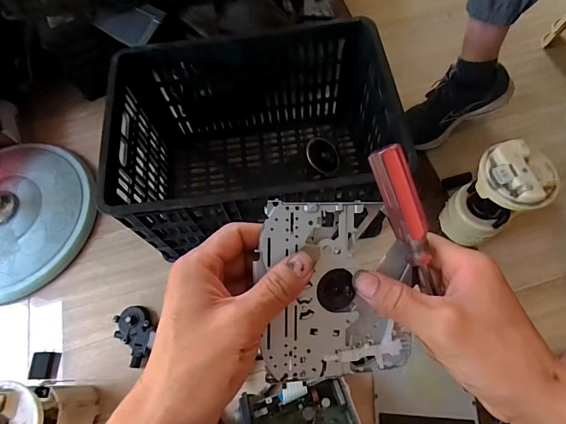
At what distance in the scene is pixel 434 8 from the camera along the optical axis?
99.8 cm

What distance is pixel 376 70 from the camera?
2.120ft

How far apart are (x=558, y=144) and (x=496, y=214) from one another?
354 millimetres

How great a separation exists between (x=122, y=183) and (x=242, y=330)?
49.5 centimetres

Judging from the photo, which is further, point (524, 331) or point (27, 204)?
point (27, 204)

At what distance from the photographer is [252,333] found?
0.208 m

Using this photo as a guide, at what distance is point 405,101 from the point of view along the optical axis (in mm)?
994

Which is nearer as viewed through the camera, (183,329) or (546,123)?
(183,329)

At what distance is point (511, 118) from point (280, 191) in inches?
25.60

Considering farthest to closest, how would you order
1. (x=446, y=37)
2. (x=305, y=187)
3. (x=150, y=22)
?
(x=446, y=37) > (x=150, y=22) > (x=305, y=187)

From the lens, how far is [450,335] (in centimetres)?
21.6

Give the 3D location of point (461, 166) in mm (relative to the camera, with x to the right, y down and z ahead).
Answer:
(402, -103, 822)

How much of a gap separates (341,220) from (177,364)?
0.447 ft

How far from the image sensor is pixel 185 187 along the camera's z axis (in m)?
0.835

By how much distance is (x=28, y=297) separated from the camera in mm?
777

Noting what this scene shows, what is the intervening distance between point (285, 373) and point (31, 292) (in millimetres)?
749

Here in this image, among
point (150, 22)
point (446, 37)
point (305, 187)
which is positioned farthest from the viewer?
point (446, 37)

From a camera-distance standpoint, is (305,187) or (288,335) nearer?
(288,335)

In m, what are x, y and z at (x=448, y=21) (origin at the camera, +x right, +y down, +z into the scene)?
(0.451, -0.521, 0.997)

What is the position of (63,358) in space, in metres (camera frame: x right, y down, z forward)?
(-0.442, 0.295, 0.733)

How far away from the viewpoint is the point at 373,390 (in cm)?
66.8

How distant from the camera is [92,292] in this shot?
2.584ft

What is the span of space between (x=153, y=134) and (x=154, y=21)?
224 millimetres
